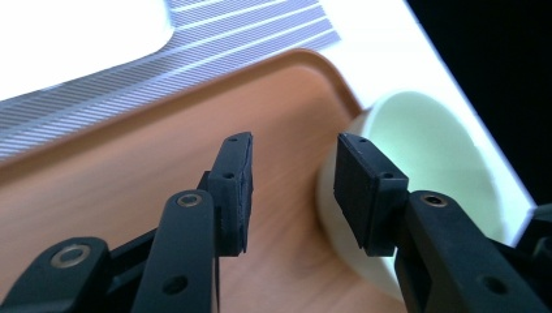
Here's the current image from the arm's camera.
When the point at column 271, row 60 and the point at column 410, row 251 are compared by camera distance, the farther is the point at column 271, row 60.
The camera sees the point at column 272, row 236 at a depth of 17 cm.
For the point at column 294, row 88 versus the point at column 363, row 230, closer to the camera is the point at column 363, row 230.
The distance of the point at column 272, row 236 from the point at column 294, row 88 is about 11 cm.
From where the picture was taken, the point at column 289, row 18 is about 23 cm away.
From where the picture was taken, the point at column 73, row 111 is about 14 cm away.
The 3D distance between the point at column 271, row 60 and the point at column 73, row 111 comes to 12 cm.
